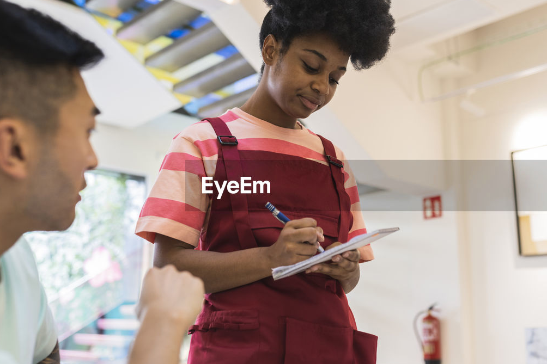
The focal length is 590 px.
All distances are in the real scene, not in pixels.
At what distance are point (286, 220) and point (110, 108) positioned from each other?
5.39 meters

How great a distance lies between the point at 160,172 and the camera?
1.35 m

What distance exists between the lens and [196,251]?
1.27m

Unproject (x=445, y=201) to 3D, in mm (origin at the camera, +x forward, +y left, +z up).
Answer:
(5747, -1697, -194)

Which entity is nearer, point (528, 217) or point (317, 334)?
point (317, 334)

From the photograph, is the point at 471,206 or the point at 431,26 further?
the point at 471,206

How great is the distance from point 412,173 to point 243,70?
180 centimetres

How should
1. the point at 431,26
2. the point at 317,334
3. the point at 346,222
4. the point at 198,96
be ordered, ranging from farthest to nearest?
the point at 198,96 → the point at 431,26 → the point at 346,222 → the point at 317,334

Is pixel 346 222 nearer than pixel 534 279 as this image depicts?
Yes

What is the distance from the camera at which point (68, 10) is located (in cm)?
460

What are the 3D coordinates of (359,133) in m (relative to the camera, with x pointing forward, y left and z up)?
(4.87, -0.72, 0.41)

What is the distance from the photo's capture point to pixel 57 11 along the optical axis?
461 centimetres

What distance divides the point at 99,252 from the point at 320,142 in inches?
220

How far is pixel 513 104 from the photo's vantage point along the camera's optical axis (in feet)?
18.0

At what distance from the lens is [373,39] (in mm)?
1638

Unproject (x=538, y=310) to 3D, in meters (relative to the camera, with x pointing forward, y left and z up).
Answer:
(5.00, -2.29, -1.12)

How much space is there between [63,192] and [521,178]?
517 cm

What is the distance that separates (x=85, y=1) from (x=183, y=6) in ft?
3.04

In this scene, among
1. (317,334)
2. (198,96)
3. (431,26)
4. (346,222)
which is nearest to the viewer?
(317,334)

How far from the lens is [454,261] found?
5.56m

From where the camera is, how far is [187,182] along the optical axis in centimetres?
133

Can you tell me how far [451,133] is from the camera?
585 centimetres

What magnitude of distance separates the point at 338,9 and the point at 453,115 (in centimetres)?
465
